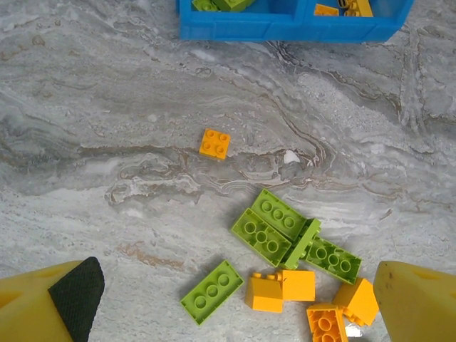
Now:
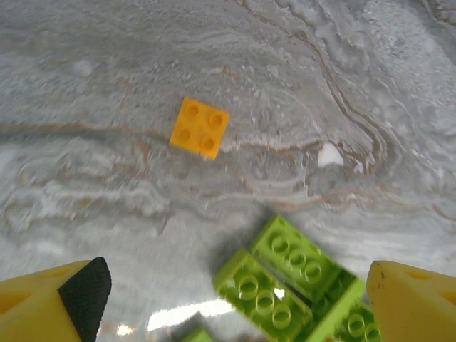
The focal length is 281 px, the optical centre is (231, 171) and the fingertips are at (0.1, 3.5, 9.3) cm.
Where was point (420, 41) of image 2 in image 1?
[333, 94]
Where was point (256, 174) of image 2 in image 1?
[249, 169]
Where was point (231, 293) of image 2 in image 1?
[240, 231]
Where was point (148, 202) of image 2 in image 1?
[188, 186]
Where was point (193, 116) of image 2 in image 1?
[211, 136]
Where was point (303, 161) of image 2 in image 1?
[275, 160]
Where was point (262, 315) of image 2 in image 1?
[260, 243]
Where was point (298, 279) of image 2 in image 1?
[280, 226]
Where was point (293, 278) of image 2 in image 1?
[277, 226]
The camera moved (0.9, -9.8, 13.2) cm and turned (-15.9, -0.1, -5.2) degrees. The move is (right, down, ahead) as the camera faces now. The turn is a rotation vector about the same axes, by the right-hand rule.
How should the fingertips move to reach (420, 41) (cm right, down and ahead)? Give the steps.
Same point in image 1: (333, 94)
Lens distortion: small
With the camera's turn undone = (333, 94) rotated by (15.9, 0.1, 5.2) degrees = (357, 12)
Parallax in x = 357 - 420 = -63 px
Pixels from centre = 357 - 231 = 126 px
Depth = (focal length * move right - pixels from centre * move ahead) / parallax = (281 * 0.9 - 126 * 13.2) / (-63) = (252.9 - 1663.2) / (-63) = -1410.3 / (-63) = 22.4 cm
Right of the camera: about 15.3 cm
Down from the camera: about -10.5 cm
From the fingertips = (right, down, depth) - fingertips = (15.3, -10.5, 22.4) - (0.1, 3.5, 9.3) = (15.2, -14.0, 13.1) cm
Would the fingertips close on that exact spot? no
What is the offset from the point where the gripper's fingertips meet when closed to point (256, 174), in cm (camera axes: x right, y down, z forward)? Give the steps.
Same point in image 1: (249, 169)
Lens distortion: small
With the camera's turn undone = (249, 169) rotated by (15.9, 0.1, 5.2) degrees = (254, 91)
Parallax in y = 91 - 174 = -83 px
Pixels from centre = 91 - 171 = -80 px
Depth = (focal length * move down - pixels from centre * move ahead) / parallax = (281 * (-9.8) - (-80) * 13.2) / (-83) = (-2753.8 - (-1056)) / (-83) = -1697.8 / (-83) = 20.5 cm
Right of the camera = (x - centre x) * depth / focal length = (256 - 231) * 20.5 / 281 = 1.8 cm
Down from the camera = (y - centre y) * depth / focal length = (174 - 171) * 20.5 / 281 = 0.2 cm
From the fingertips = (right, down, depth) - fingertips = (1.8, 0.2, 20.5) - (0.1, 3.5, 9.3) = (1.7, -3.3, 11.2) cm
Would the fingertips close on that exact spot? no
